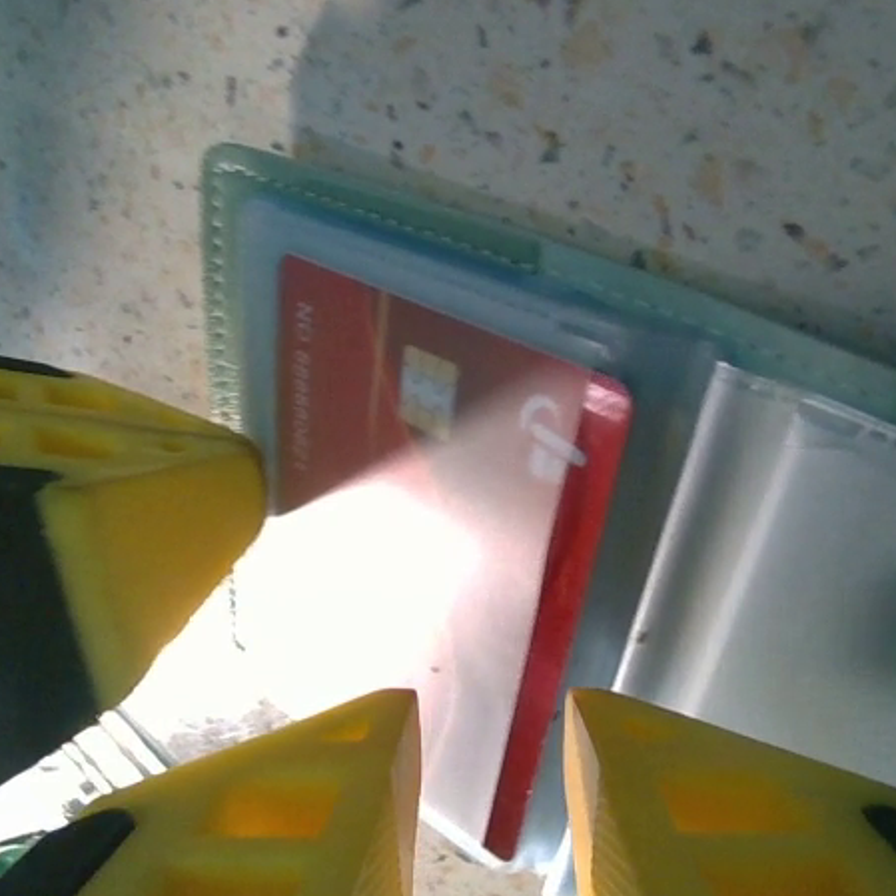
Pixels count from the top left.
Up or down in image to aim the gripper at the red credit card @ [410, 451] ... up
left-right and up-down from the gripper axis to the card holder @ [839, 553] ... 3.4 cm right / 2.8 cm up
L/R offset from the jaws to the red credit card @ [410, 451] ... 1.1 cm left
